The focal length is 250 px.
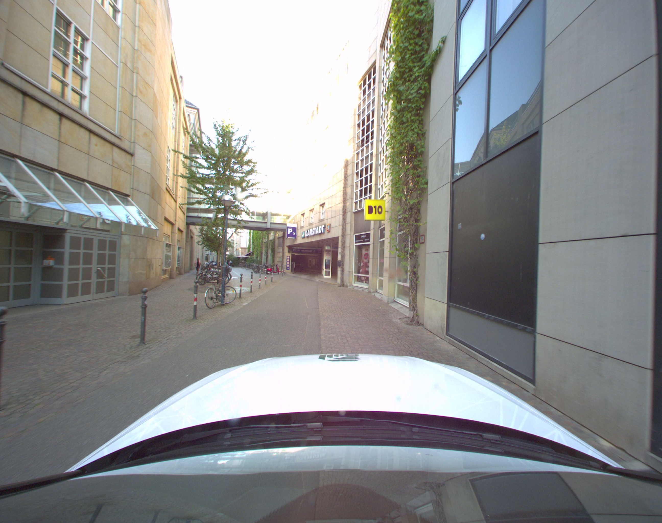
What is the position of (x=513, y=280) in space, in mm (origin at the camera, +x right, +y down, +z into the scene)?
(2289, 256, 3190)

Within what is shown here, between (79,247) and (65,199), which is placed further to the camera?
(79,247)

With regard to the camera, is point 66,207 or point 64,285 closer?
point 66,207

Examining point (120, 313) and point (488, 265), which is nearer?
point (488, 265)

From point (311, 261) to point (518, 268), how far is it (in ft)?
108

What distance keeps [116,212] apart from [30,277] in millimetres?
2946

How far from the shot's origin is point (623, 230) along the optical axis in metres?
2.03

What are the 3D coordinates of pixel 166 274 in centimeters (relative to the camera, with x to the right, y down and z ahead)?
(-1159, 97, 1698)

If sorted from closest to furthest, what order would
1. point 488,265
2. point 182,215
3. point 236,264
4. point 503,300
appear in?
1. point 503,300
2. point 488,265
3. point 182,215
4. point 236,264

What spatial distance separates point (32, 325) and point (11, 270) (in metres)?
3.79

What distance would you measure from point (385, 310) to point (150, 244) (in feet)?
35.3

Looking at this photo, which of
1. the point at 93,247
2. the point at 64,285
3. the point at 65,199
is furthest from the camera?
the point at 93,247

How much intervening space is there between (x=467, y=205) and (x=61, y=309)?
34.8 feet

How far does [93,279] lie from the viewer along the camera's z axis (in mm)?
8556

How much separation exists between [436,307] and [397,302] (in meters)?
3.84

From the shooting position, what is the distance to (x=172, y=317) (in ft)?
22.1

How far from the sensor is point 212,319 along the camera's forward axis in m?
6.86

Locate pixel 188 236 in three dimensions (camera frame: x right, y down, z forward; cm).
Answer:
(-1578, -247, 2663)

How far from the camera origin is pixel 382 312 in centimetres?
753

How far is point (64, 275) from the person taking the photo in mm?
7602

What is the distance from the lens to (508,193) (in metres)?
3.33

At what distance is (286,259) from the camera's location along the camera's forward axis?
2923 centimetres

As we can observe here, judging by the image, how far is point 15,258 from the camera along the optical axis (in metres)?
6.97
